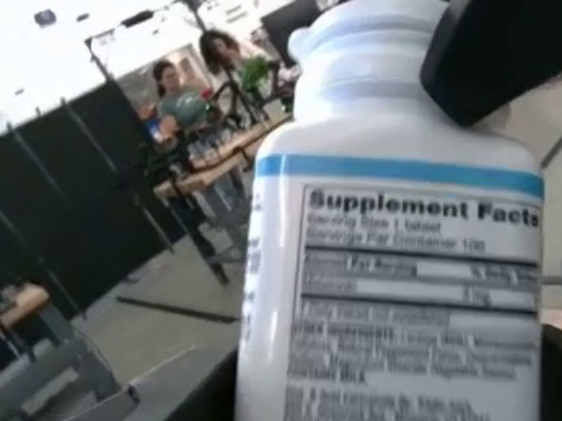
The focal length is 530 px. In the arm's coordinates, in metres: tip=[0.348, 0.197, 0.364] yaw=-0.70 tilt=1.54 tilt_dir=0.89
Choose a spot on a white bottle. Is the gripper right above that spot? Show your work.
White bottle: pixel (390, 381)
Where the gripper would land: (403, 349)
Offset right in the image ≈ 0.001 m
Offset up in the image ≈ -0.028 m
Image right, in the arm's axes = (cos(yaw), sin(yaw)) = (cos(-0.70), sin(-0.70)) = (0.765, -0.644)
Image up, in the arm's axes = (-sin(yaw), cos(yaw)) = (0.644, 0.765)
Move = offset right × image right + offset up × image up = 0.001 × (0.765, -0.644) + (-0.028) × (0.644, 0.765) = (-0.017, -0.022) m
Goal = tip + move = (0.348, 0.197) + (-0.017, -0.022) = (0.331, 0.175) m
Distance to move = √((-0.017)² + (-0.022)²) = 0.028 m
Lined up (within 0.02 m)? 0.028 ≥ 0.02, so no
